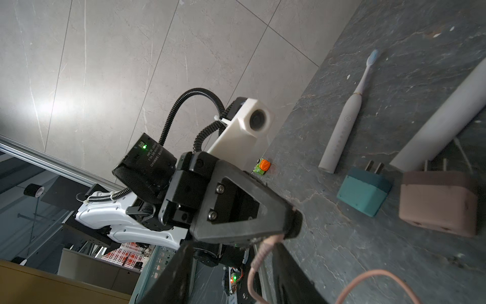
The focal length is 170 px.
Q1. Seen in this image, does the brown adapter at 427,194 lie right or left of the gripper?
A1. Right.

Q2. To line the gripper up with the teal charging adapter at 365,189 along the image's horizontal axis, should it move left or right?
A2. Right.

